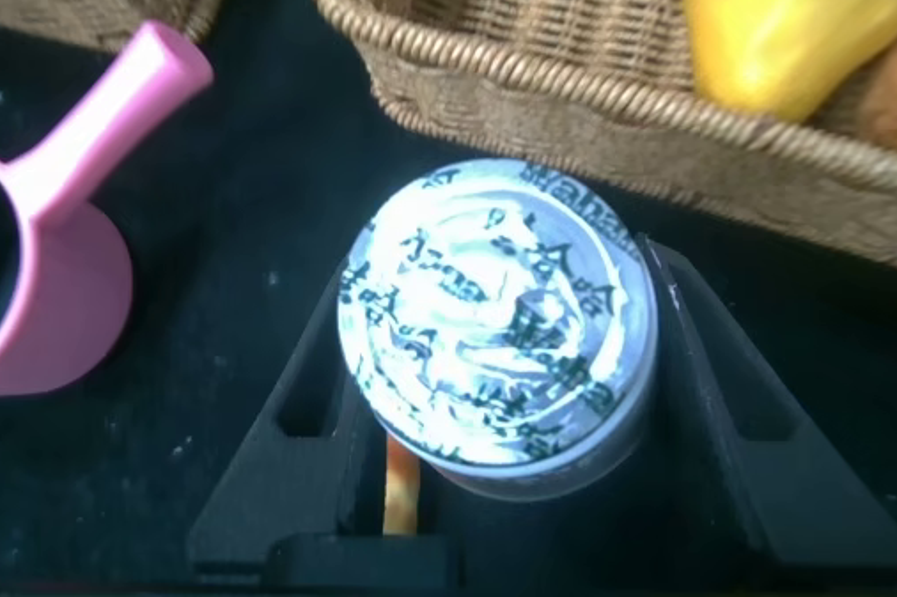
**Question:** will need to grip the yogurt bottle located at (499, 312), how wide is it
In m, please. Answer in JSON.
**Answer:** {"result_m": 0.047}

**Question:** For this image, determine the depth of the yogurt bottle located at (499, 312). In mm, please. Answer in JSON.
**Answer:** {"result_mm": 83}

